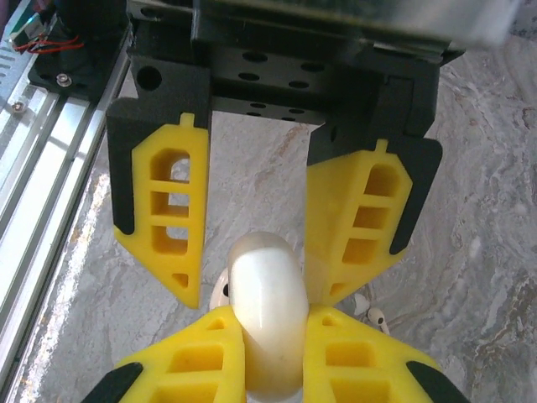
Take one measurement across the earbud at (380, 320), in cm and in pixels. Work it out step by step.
Actual span: about 2.9 cm
Opposite edges: (369, 309), (388, 328)
Apparent span = sqrt((388 - 369)^2 + (328 - 309)^2) = 27 px
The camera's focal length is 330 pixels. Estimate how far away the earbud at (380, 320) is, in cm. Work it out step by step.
Depth = focal length * actual span / apparent span = 330 * 2.9 / 27 = 35.4 cm
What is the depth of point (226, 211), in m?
0.34
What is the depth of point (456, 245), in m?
0.40
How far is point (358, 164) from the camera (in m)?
0.10
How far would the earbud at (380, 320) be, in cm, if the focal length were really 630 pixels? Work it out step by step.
Depth = focal length * actual span / apparent span = 630 * 2.9 / 27 = 67.7 cm
